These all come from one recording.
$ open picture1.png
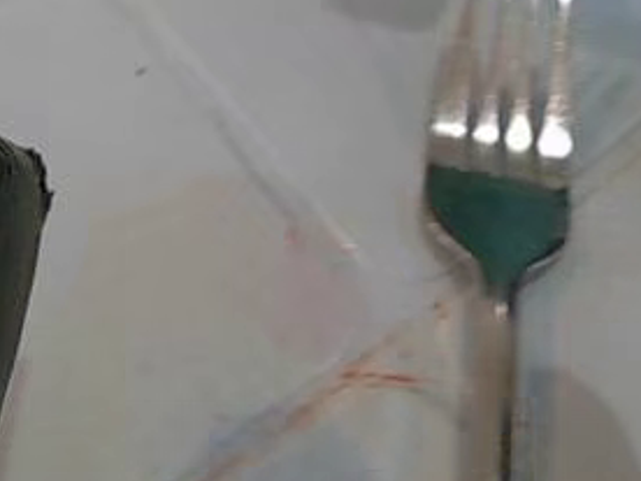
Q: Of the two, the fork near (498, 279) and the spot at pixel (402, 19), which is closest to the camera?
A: The fork near (498, 279).
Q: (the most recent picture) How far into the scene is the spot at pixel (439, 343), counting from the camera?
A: 13.5 cm.
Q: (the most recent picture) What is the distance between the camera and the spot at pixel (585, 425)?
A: 12.9 cm.
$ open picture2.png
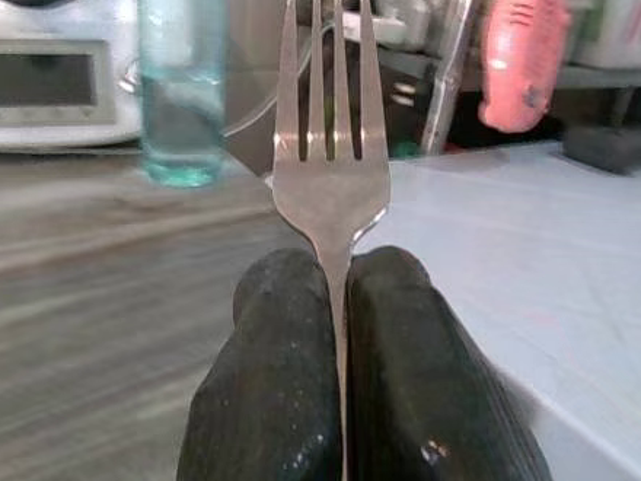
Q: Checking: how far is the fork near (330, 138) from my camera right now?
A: 12.5 cm.
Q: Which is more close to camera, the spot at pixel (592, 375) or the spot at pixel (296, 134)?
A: The spot at pixel (296, 134).
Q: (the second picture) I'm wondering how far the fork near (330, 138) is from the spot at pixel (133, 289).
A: 24.3 cm.
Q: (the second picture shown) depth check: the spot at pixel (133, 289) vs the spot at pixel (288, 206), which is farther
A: The spot at pixel (133, 289).
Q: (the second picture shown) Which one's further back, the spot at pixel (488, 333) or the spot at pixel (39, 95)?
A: The spot at pixel (39, 95).
